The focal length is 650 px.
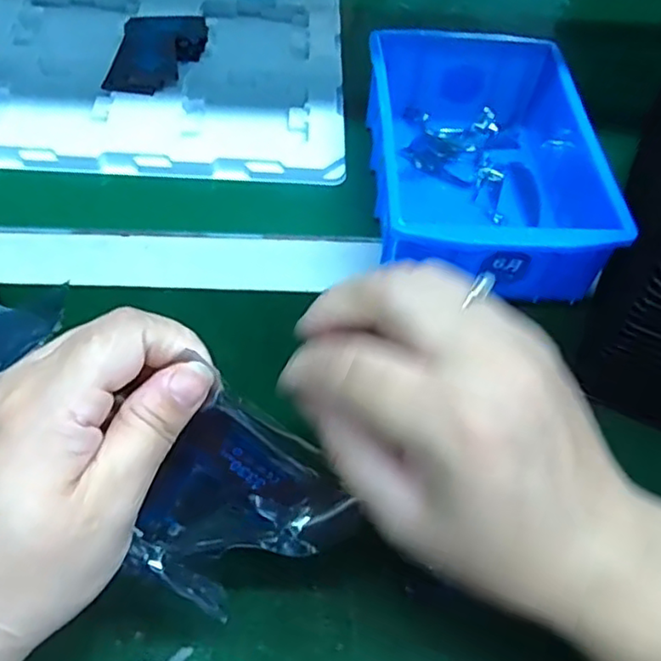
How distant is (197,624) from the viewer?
28.0 centimetres

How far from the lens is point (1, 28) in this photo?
510 mm

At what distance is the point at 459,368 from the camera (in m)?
0.18

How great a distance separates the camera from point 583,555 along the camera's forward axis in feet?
0.61

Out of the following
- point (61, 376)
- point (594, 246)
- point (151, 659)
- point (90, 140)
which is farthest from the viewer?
point (90, 140)

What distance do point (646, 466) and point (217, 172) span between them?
0.36 m

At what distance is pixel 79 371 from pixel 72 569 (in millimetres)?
55

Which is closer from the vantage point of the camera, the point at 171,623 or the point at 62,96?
the point at 171,623

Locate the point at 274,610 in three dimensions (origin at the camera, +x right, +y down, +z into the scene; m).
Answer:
(-0.025, 0.123, 0.287)

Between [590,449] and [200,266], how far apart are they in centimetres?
26.4

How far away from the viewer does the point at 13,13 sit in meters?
0.52

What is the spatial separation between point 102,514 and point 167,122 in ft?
1.12

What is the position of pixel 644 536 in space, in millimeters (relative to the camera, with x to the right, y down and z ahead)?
(94, 62, 196)

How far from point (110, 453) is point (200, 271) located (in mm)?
214

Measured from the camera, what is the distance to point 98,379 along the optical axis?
0.19 metres

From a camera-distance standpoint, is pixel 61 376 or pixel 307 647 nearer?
pixel 61 376

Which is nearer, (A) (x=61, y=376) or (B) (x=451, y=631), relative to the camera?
(A) (x=61, y=376)

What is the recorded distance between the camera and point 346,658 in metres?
0.28

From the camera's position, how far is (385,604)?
0.29 m

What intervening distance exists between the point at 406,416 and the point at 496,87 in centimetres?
37.3

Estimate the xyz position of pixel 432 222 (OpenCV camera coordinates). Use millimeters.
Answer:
(53, -57, 342)

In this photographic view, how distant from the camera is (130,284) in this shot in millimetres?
381

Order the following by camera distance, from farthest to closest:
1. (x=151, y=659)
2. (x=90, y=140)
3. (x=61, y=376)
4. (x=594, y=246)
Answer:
1. (x=90, y=140)
2. (x=594, y=246)
3. (x=151, y=659)
4. (x=61, y=376)
